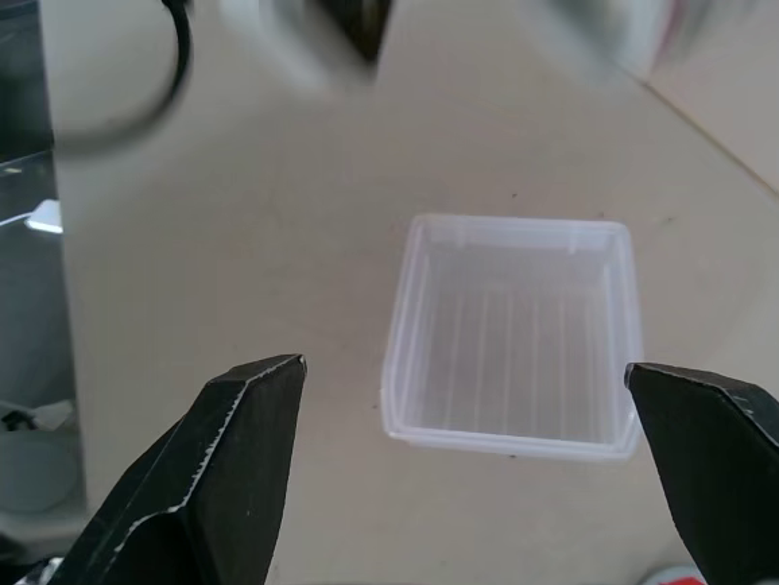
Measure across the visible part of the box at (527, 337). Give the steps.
Actual size ~ 12.0 cm
Opposite edges: (390, 332), (641, 342)
Size in the image = sqrt((641 - 390)**2 + (342 - 332)**2) = 251 px
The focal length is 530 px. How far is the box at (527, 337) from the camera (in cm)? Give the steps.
Depth = focal length * actual size / size in the image = 530 * 12.0 / 251 = 25.3 cm
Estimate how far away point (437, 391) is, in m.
0.254
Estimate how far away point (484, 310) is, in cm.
27.5
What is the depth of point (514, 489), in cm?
22.9
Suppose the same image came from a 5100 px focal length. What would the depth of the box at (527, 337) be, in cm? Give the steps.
Depth = focal length * actual size / size in the image = 5100 * 12.0 / 251 = 243.8 cm
